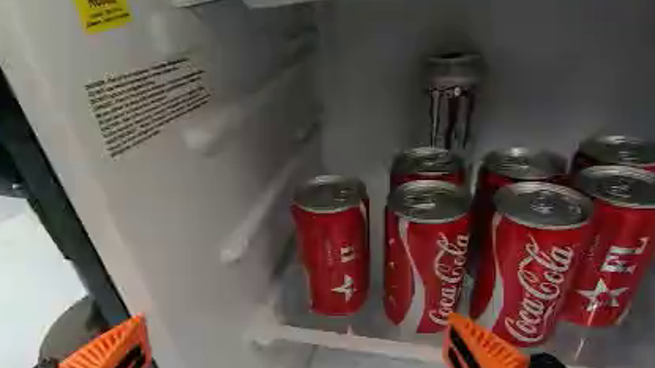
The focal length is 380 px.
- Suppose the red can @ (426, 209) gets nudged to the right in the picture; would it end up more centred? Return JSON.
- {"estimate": "no"}
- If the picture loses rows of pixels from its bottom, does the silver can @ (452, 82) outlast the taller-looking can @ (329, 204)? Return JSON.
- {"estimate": "yes"}
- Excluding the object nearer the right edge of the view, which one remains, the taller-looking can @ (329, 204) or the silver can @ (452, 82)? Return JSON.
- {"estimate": "the taller-looking can"}
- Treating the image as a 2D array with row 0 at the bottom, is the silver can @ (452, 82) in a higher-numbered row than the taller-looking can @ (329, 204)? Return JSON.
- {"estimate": "yes"}
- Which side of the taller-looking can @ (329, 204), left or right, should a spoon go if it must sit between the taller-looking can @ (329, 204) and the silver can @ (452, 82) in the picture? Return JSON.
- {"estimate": "right"}
